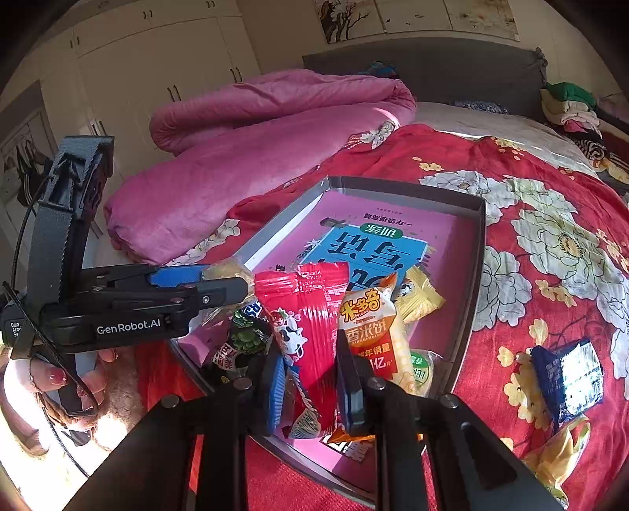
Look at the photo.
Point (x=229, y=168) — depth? 36.5 cm
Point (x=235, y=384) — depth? 7.7 cm
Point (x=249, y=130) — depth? 51.9 cm
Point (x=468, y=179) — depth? 30.5 cm
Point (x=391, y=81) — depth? 65.1 cm
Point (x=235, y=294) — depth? 16.3 cm
